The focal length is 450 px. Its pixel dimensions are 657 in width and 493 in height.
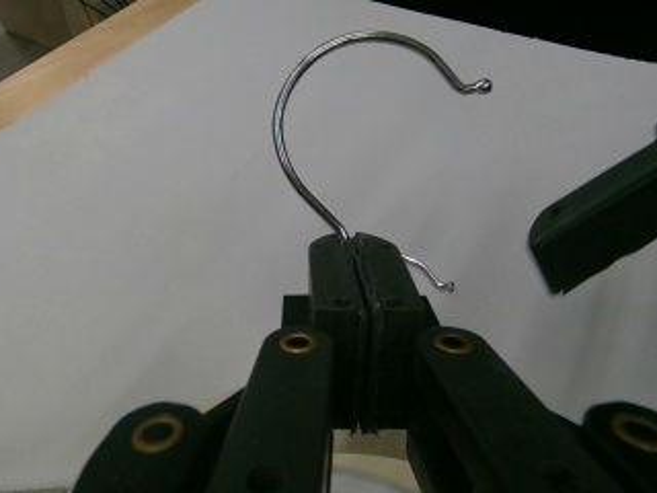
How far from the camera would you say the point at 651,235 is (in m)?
0.122

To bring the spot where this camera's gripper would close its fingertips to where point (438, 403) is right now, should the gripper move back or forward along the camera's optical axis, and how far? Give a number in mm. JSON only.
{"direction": "back", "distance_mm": 55}

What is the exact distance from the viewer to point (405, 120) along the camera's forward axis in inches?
11.14

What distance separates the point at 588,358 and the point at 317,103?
0.690ft

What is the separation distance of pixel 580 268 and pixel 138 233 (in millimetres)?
201

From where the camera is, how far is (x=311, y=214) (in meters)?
0.238

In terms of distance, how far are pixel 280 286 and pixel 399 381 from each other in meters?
0.143

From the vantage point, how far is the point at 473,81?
0.305m

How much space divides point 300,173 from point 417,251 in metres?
0.082

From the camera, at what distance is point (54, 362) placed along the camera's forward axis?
189mm

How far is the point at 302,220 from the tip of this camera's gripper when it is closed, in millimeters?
124

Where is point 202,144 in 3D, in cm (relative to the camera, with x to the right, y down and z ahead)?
(-7.9, -6.3, 27.4)

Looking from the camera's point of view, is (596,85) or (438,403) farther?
(596,85)

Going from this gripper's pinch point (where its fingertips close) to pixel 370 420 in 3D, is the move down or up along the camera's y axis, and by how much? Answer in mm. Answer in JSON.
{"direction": "down", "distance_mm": 22}

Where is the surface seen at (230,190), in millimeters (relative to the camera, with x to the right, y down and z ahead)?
(-55, -32, 250)

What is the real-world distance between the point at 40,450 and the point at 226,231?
12.5cm

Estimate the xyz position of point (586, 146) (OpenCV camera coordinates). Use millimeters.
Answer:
(148, -57, 263)

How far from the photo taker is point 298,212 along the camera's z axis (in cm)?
23.9

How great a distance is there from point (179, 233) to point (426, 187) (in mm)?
135

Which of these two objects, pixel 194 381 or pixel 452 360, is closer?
pixel 452 360

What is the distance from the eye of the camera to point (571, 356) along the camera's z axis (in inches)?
7.42

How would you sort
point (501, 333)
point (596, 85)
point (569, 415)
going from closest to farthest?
point (569, 415)
point (501, 333)
point (596, 85)

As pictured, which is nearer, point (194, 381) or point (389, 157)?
point (194, 381)

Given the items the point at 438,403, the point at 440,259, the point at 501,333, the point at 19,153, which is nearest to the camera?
the point at 438,403

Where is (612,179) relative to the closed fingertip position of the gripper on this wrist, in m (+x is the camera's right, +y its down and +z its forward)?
(0.069, -0.025, 0.004)

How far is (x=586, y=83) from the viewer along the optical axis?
0.982 feet

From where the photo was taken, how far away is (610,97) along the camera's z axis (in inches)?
11.40
